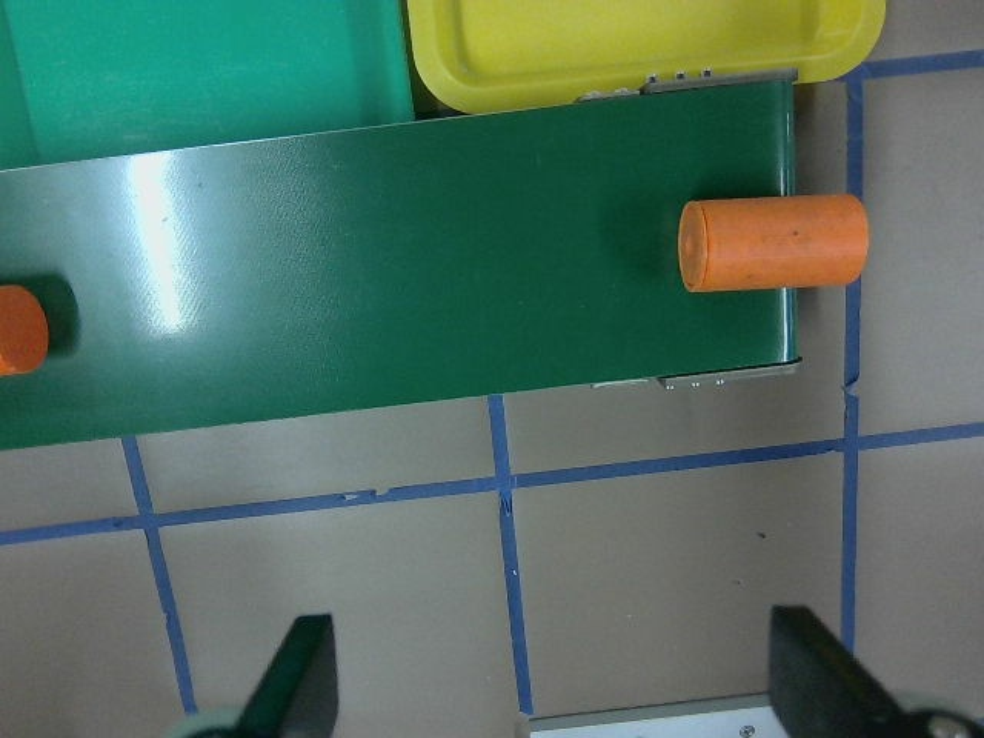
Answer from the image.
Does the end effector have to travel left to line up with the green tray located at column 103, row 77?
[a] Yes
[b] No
a
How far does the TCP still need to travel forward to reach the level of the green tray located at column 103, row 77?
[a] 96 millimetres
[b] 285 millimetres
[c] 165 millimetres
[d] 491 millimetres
b
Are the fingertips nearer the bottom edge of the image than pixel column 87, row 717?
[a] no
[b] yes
a
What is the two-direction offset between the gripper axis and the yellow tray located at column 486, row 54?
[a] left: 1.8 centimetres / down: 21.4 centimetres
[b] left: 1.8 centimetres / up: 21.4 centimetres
b
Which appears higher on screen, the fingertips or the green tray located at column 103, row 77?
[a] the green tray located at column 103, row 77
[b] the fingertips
a
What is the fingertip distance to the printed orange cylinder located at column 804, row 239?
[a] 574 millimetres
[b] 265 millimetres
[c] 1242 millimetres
b
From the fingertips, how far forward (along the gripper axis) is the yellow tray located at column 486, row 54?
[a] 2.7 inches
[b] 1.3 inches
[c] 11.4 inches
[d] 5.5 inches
c
